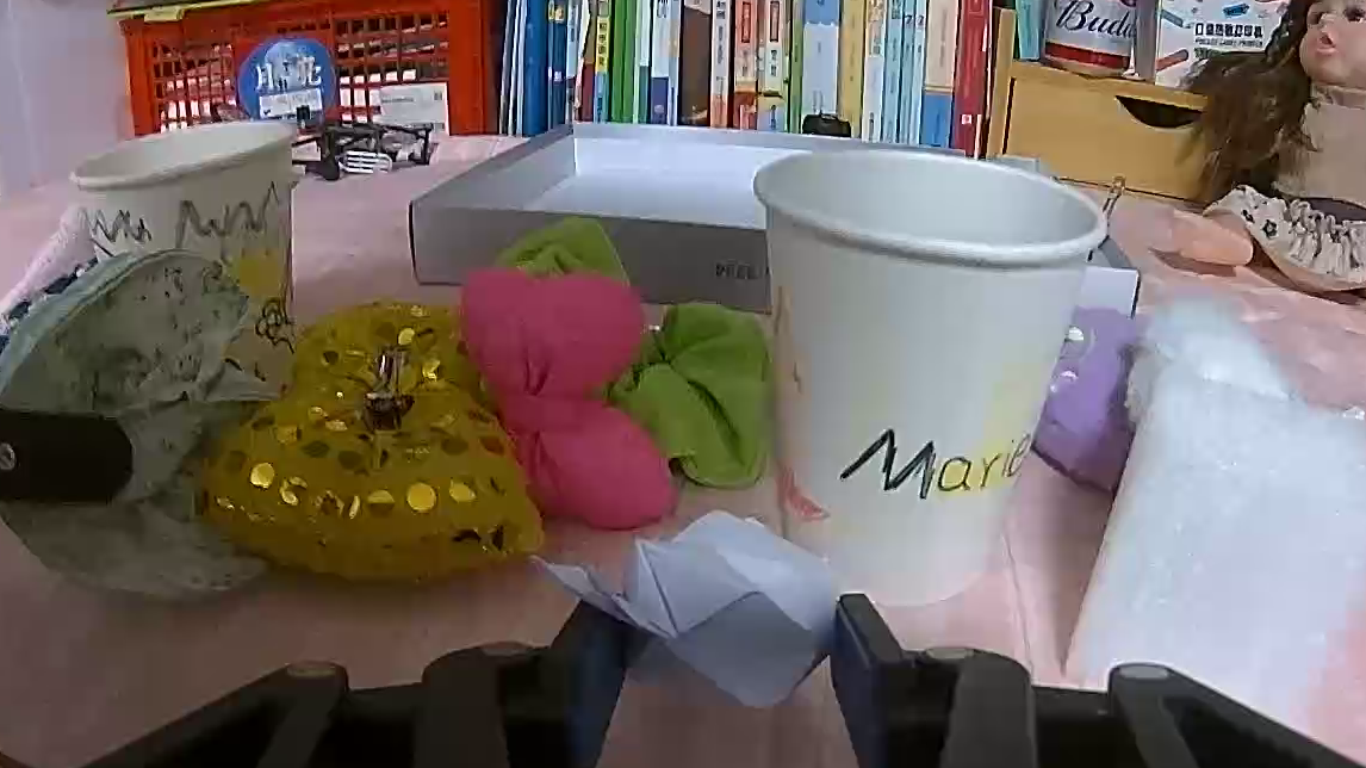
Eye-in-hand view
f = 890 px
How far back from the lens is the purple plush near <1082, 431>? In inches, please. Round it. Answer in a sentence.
Seen from the camera, the purple plush near <1082, 431> lies at a depth of 10 inches.
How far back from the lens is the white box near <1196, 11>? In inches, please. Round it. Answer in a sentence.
Seen from the camera, the white box near <1196, 11> lies at a depth of 21 inches.
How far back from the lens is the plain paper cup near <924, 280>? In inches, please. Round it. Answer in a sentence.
Seen from the camera, the plain paper cup near <924, 280> lies at a depth of 6 inches.
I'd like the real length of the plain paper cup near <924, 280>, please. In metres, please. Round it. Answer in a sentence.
Physically, the plain paper cup near <924, 280> is about 0.11 metres in length.
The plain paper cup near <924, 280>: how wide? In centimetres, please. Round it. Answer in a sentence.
Measured across, the plain paper cup near <924, 280> comes to 6 centimetres.
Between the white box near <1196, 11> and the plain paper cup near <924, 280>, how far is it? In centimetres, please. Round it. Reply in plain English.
Straight-line distance, the plain paper cup near <924, 280> to the white box near <1196, 11>: 56 centimetres.
